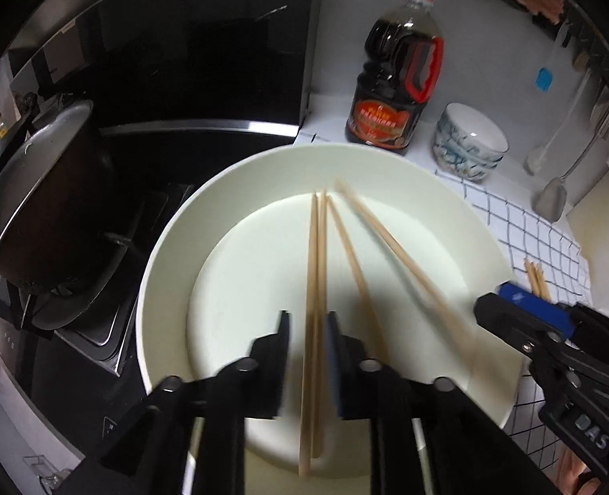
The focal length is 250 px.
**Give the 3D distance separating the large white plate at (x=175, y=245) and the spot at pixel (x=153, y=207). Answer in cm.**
13.2cm

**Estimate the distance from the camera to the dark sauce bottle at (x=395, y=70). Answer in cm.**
22.3cm

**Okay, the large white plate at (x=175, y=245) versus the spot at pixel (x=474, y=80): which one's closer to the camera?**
The large white plate at (x=175, y=245)

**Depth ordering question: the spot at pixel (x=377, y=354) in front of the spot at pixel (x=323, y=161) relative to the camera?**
Yes

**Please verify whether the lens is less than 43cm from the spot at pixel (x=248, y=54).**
Yes

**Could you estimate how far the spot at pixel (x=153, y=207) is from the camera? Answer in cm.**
24.8cm

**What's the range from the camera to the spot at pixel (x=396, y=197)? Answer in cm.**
23.8cm

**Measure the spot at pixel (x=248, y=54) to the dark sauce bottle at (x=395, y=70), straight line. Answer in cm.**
18.7cm

